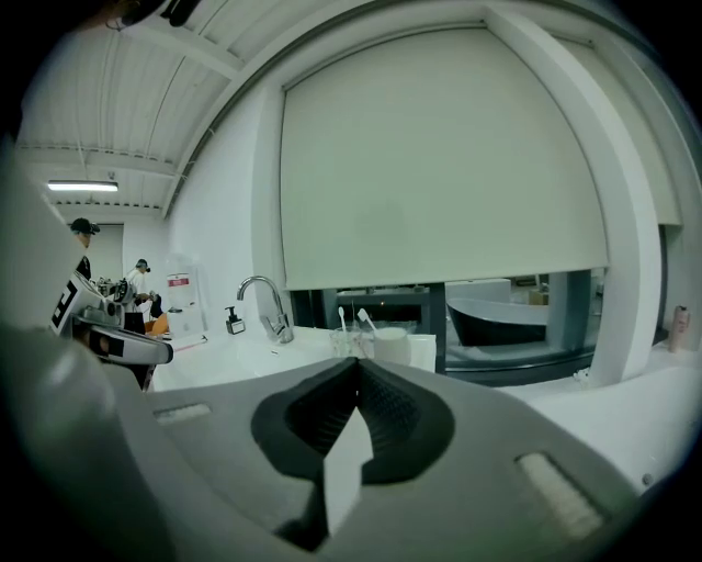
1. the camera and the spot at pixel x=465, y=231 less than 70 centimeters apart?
Yes.
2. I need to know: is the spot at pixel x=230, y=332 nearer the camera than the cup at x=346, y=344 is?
No.
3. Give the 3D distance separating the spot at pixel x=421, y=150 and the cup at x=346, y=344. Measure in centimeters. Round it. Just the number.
77
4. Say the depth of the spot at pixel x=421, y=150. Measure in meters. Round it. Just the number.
0.55
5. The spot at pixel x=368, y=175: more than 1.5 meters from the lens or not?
No.
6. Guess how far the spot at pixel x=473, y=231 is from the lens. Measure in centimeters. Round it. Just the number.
51
